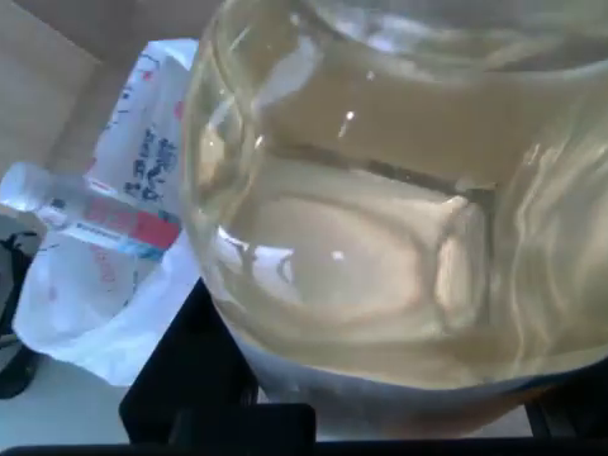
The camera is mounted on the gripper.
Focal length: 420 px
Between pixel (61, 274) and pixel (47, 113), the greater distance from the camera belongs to pixel (47, 113).
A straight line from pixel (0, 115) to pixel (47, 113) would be 7.1 cm long.
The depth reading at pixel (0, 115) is 75.7 cm.
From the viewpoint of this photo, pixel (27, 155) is 78.6 cm away.
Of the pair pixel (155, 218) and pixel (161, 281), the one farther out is pixel (155, 218).
